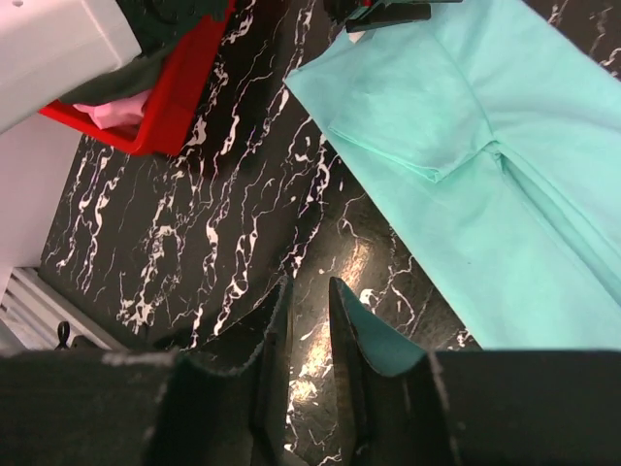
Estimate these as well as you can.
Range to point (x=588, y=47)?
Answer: Close to 12.9 in.
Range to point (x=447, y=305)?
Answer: Close to 14.2 in.
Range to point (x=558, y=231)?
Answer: Close to 12.7 in.
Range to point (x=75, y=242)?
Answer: Close to 23.4 in.
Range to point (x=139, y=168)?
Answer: Close to 21.6 in.
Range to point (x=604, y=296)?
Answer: Close to 12.0 in.
